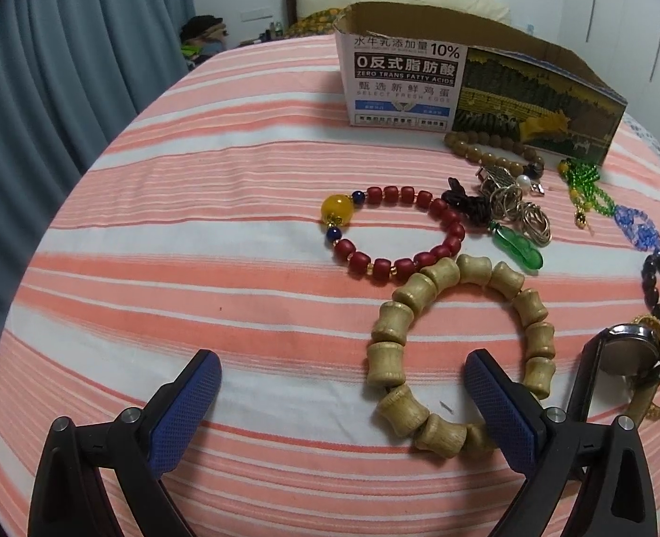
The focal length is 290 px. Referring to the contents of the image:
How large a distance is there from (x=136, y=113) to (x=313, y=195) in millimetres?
1642

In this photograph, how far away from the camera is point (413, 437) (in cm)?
9.2

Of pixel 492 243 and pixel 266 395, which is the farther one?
pixel 492 243

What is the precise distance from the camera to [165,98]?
1.098 ft

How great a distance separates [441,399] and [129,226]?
213mm

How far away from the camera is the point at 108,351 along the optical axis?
11.7 centimetres

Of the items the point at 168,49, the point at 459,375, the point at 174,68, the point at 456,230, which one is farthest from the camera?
the point at 174,68

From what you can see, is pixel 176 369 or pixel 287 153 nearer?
pixel 176 369

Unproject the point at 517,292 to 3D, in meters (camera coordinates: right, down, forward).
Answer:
(0.087, 0.011, 0.115)

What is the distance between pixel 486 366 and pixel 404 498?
0.058m

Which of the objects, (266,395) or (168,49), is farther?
(168,49)

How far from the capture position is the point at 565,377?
9.6cm

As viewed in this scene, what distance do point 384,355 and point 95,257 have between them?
198 mm

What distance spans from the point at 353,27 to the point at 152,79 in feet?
5.107

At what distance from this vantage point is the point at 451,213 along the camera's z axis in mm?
148

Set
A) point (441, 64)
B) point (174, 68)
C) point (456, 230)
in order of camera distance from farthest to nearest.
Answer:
point (174, 68), point (441, 64), point (456, 230)

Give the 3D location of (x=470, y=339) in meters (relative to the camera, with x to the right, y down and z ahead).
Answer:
(0.061, 0.031, 0.113)

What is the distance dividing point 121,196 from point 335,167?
178 millimetres

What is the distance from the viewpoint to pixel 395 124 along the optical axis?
21.4 centimetres

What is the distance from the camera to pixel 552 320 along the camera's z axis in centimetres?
11.3

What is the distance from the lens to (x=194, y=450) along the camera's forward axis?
9.2 centimetres

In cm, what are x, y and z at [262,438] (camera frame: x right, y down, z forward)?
(-2.6, 6.5, 9.6)

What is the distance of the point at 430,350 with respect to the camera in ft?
0.369
